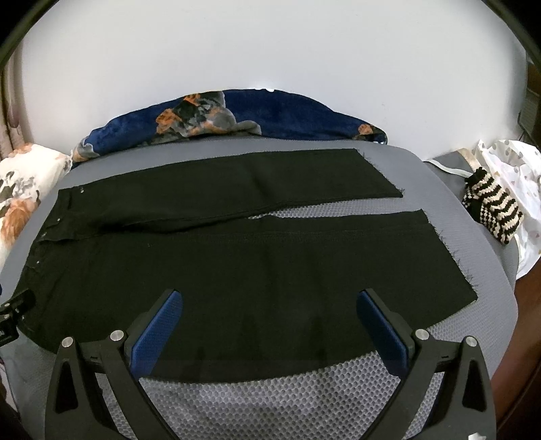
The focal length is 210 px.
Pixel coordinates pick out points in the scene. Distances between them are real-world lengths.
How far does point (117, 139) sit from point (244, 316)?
602mm

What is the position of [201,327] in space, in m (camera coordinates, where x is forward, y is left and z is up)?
(0.166, 0.062, -0.089)

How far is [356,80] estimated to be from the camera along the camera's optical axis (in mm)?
460

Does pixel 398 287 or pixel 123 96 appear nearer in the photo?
pixel 398 287

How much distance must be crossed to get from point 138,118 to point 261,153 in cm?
37.5

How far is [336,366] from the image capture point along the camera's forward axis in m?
0.14

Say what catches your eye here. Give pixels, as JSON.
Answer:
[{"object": "hems", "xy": [450, 257]}, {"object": "white dotted cloth", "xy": [514, 169]}]

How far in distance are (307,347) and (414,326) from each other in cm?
11.9

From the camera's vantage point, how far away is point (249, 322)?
6.83 inches

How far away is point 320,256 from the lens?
234mm

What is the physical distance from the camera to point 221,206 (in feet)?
0.96

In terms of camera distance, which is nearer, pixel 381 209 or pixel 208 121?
pixel 381 209

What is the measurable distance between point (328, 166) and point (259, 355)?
35.6 centimetres

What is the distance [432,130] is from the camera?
21.12 inches

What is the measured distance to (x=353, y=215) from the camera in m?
0.29

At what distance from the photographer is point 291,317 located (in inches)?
7.01

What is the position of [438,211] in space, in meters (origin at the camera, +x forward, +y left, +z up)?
(0.319, -0.343, 0.037)

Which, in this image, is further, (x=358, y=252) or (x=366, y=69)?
(x=366, y=69)
